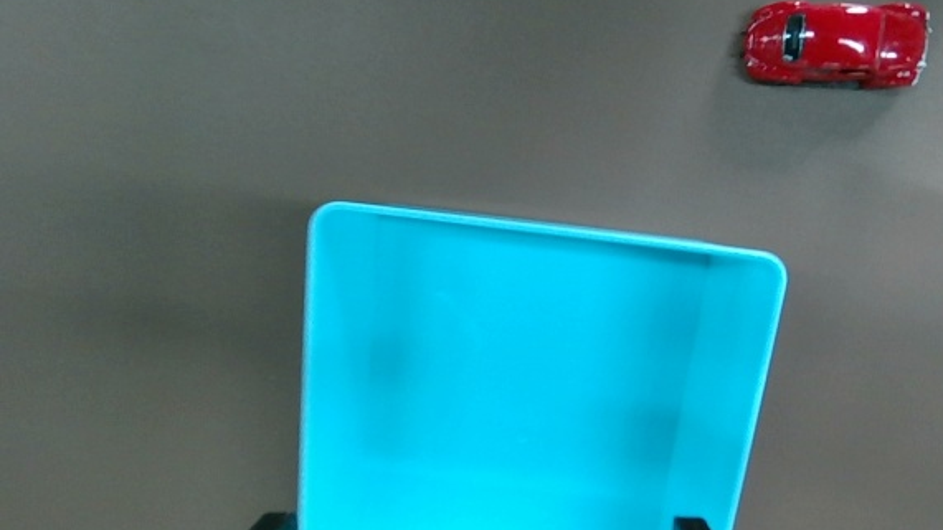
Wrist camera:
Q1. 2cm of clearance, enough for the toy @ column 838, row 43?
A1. No

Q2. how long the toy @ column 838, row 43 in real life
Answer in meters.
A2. 0.102m

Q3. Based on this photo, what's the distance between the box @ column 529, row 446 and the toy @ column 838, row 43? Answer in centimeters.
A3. 31.7cm

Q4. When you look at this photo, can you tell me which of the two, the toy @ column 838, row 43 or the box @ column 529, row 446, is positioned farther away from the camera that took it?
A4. The box

